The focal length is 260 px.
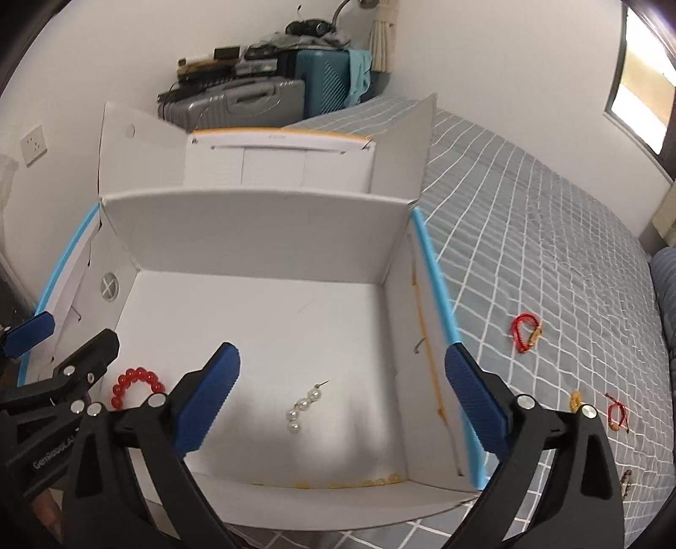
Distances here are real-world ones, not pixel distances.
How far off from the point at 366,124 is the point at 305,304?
2.386 ft

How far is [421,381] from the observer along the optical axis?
18.0cm

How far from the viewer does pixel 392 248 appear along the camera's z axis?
0.262m

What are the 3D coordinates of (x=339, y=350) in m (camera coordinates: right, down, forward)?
(-0.006, 0.075, 0.251)

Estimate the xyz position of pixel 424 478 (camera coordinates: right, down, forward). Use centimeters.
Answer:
(6.0, 15.4, 14.6)

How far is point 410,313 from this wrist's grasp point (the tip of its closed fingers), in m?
0.100

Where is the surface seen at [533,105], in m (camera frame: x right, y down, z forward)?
(0.763, -0.689, 0.677)

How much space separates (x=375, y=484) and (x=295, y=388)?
117mm

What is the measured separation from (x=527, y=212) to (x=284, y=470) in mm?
756

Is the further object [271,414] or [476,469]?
[271,414]

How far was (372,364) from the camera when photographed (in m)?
0.246

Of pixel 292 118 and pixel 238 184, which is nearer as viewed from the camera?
pixel 238 184

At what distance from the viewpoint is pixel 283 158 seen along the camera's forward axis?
0.401 m

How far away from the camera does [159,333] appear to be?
0.226 m

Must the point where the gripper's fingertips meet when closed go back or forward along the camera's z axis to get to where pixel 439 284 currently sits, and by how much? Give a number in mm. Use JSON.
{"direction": "forward", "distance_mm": 41}

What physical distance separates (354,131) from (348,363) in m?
0.699

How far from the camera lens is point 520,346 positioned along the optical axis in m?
0.273

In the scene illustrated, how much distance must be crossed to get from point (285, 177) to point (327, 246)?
0.221m

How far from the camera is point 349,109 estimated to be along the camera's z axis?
2.768ft

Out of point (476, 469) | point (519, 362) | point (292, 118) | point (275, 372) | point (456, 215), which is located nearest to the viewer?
point (476, 469)

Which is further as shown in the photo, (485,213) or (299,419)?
(485,213)

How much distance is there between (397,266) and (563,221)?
731 mm

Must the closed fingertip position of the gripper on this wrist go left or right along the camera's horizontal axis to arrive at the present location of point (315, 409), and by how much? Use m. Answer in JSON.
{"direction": "left", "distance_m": 0.028}

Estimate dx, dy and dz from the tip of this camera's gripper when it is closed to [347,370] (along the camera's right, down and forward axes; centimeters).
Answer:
(0.1, 5.5, 10.9)

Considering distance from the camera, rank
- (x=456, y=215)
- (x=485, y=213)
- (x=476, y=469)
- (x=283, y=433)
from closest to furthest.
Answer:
1. (x=476, y=469)
2. (x=283, y=433)
3. (x=456, y=215)
4. (x=485, y=213)

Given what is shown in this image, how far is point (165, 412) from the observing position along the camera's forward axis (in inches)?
2.21

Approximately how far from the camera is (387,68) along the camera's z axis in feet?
2.791
